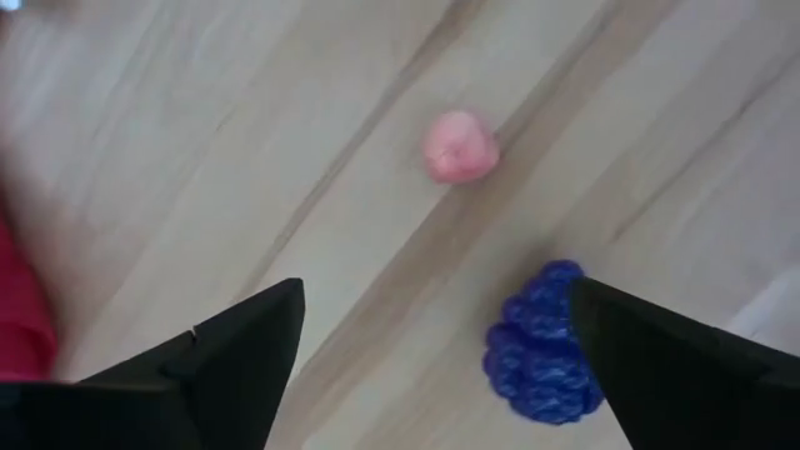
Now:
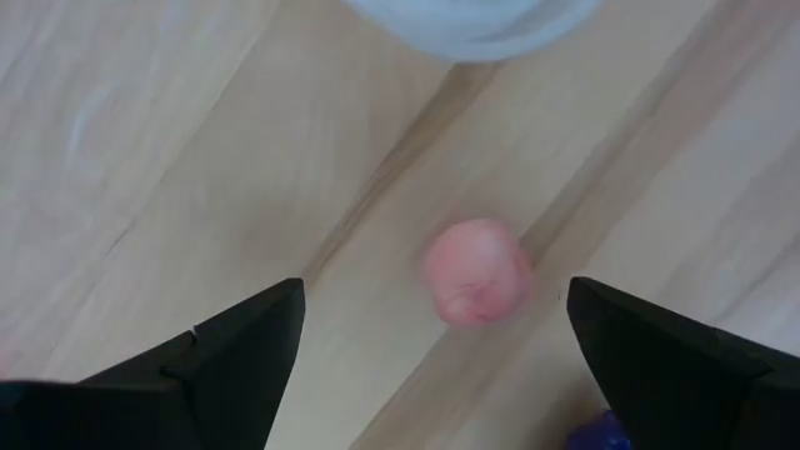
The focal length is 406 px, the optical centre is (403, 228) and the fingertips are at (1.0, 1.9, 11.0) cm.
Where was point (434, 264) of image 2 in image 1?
[429, 138]
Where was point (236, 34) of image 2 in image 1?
out of view
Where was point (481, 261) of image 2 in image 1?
[459, 129]
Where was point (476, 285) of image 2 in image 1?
[455, 146]
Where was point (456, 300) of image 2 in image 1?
[443, 157]
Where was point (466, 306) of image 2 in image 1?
[450, 161]
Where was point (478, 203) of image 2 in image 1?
[468, 98]
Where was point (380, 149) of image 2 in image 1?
[396, 65]
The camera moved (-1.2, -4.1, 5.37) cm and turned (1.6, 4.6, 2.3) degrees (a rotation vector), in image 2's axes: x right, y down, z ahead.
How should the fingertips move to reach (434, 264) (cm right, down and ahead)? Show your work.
In image 1: (429, 138)
Lens distortion: small
Without the rotation = (429, 138) rotated by (-1.6, -4.6, -2.3) degrees = (393, 150)
Shift in y = 150 - 264 = -114 px
Pixels from centre = 150 - 228 = -78 px
Depth = (focal length × move down - pixels from centre × move ahead) / shift = (406 × (-4.1) - (-78) × 5.37) / (-114) = (-1664.6 - (-418.86)) / (-114) = -1245.74 / (-114) = 10.9 cm
Right of the camera = (x - centre x) × depth / focal length = (434 - 403) × 10.9 / 406 = 0.8 cm
Down from the camera = (y - centre y) × depth / focal length = (264 - 228) × 10.9 / 406 = 1.0 cm
Offset = (right, down, depth) - fingertips = (0.8, 1.0, 10.9) - (1.0, 1.9, 11.0) = (-0.2, -0.9, -0.1) cm
Between the fingers? yes
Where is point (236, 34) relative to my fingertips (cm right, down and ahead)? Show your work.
In image 1: out of view, so can't triangulate
Depth ≈ 10.7 cm
Right of the camera = (x - centre x) × depth / focal length = (236 - 403) × 10.7 / 406 = -4.4 cm
Down from the camera = (y - centre y) × depth / focal length = (34 - 228) × 10.7 / 406 = -5.1 cm
Offset = (right, down, depth) - fingertips = (-4.4, -5.1, 10.7) - (1.0, 1.9, 11.0) = (-5.4, -7.0, -0.3) cm
Between the fingers? no
